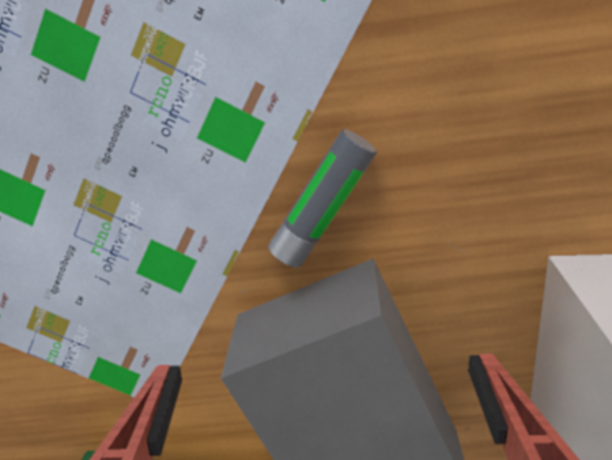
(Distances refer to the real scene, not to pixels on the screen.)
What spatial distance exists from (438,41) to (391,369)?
0.108 meters

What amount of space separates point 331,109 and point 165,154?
0.060 meters

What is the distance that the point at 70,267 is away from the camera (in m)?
0.244

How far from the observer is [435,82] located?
0.212 metres

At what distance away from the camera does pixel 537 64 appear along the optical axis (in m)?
0.208

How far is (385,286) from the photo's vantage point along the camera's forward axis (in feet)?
0.782

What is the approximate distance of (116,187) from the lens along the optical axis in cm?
23.0

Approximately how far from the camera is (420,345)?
0.827 ft

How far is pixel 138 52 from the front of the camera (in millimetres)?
212

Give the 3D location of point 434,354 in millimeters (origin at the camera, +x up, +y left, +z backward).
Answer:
(-50, -52, -254)

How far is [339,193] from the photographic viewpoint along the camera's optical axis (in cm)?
21.4

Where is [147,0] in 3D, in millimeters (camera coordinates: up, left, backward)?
(73, 50, -205)

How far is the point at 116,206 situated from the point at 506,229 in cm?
14.3
